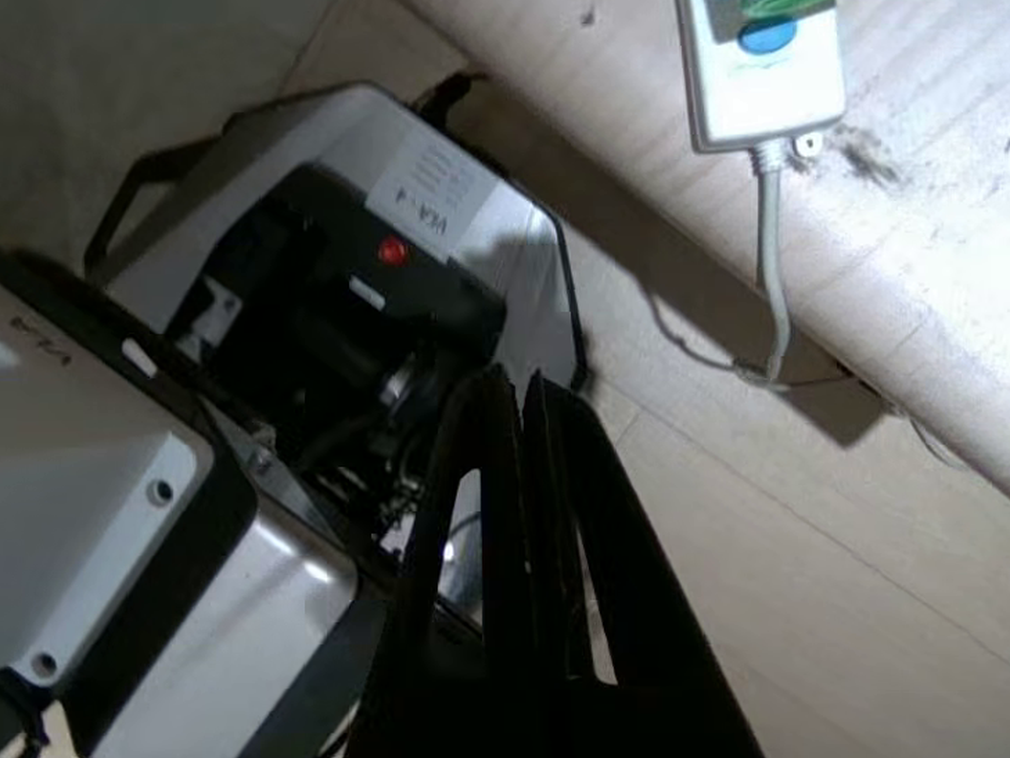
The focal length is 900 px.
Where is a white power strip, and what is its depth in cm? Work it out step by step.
Position in the image: (766, 64)
Endpoints: (684, 45), (836, 26)
Size in the image = √((836 - 684)² + (45 - 26)²) = 153 px
Actual size ≈ 5.3 cm
Depth = focal length × actual size / size in the image = 900 × 5.3 / 153 = 31.2 cm
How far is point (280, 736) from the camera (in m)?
0.388
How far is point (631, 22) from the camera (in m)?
0.361
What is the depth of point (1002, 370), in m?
0.357
